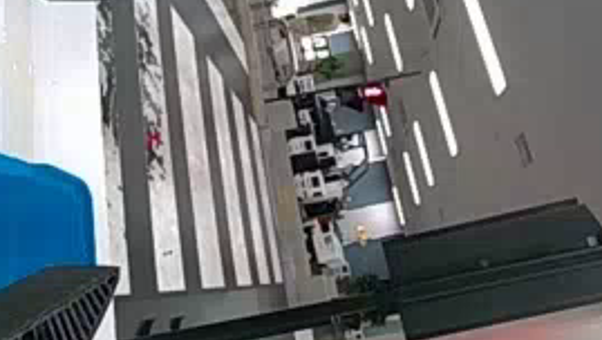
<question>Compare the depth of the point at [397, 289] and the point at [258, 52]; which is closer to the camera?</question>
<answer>The point at [397, 289].</answer>
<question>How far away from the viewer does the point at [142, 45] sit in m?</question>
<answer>~3.03m.</answer>
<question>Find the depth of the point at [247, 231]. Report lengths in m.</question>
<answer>~4.99m.</answer>
